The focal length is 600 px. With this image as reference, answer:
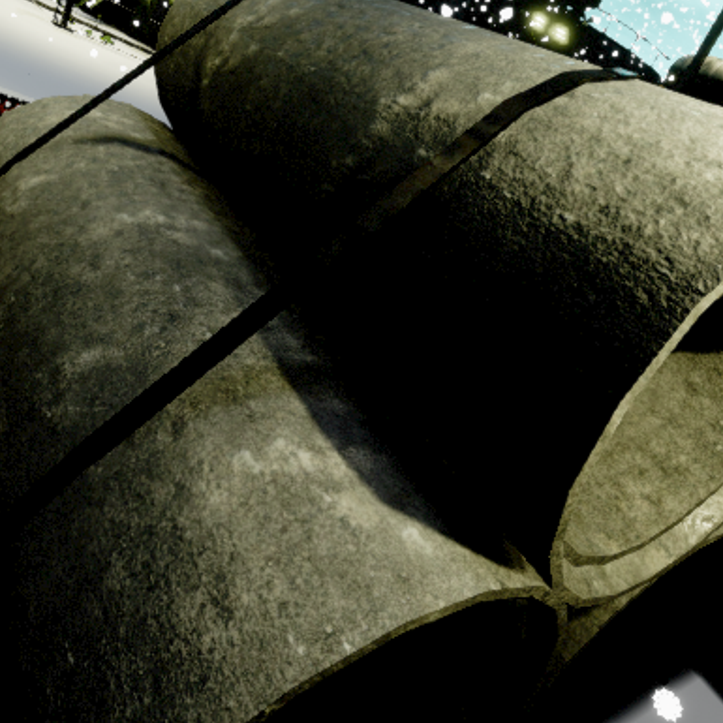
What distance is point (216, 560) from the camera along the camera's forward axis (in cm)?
191

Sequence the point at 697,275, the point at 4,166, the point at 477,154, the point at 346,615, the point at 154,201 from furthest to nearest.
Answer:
the point at 4,166 > the point at 154,201 > the point at 477,154 > the point at 346,615 > the point at 697,275

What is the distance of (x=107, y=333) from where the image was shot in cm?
282

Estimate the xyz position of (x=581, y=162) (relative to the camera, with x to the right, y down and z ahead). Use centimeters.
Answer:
(78, -70, 198)

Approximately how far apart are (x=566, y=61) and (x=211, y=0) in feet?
11.0

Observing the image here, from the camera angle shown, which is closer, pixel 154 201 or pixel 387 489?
pixel 387 489

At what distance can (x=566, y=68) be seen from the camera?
2517 millimetres

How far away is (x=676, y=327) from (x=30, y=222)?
363 cm

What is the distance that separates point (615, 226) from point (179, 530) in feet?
5.48

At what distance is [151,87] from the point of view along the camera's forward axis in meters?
19.3

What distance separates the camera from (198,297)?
2.98 meters

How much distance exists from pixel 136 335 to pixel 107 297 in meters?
0.39

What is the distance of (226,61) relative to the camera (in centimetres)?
417

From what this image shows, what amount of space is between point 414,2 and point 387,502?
29.8 m

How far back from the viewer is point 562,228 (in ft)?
6.21

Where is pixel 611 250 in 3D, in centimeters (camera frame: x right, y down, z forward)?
(78, -34, 175)

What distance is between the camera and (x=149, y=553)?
1.99 m

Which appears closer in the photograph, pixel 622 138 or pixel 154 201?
pixel 622 138

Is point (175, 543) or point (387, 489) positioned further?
point (387, 489)

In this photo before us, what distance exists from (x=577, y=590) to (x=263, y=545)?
1294 millimetres

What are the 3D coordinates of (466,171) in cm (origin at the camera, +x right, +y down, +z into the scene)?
(42, -75, 227)

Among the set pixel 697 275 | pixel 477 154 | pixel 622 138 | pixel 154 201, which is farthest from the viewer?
pixel 154 201

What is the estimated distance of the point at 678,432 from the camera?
10.5ft
